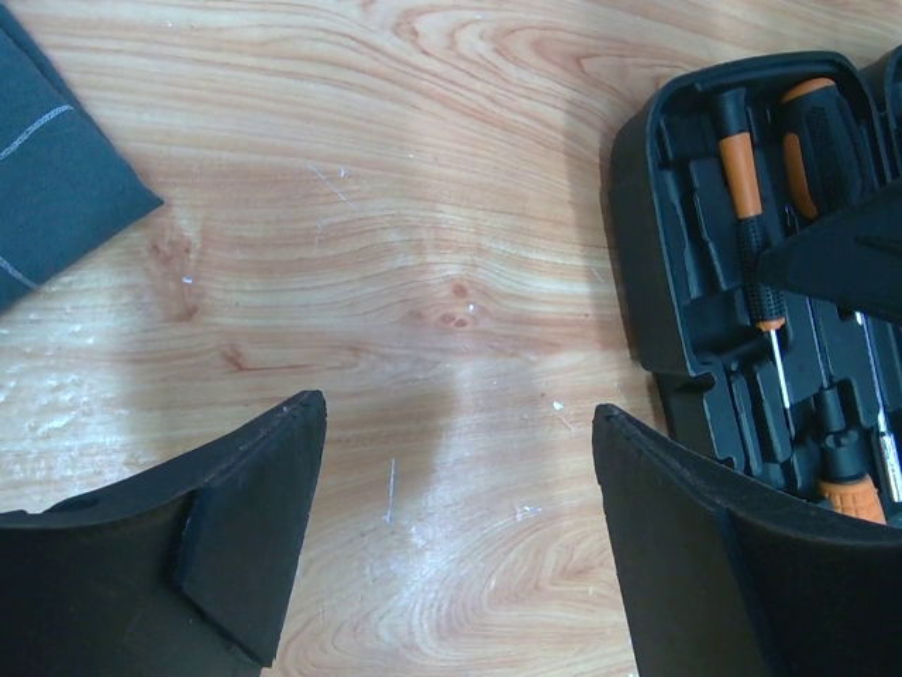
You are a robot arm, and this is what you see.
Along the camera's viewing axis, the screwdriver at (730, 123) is 0.21 meters out.
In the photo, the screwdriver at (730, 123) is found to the right of the gripper.
